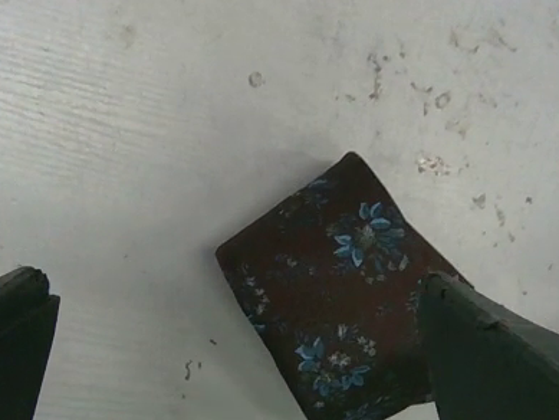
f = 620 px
**how far away is the point at column 6, row 52 from the camera in this shot**
~23.5 cm

**From the camera, how far is the point at column 196, row 271?**
~27.0 cm

**Quick one: the point at column 423, row 12 or the point at column 7, row 250, which is farther out from the camera?**
the point at column 423, row 12

**delta depth the point at column 472, row 259 vs the point at column 42, row 118?**
~8.5 cm

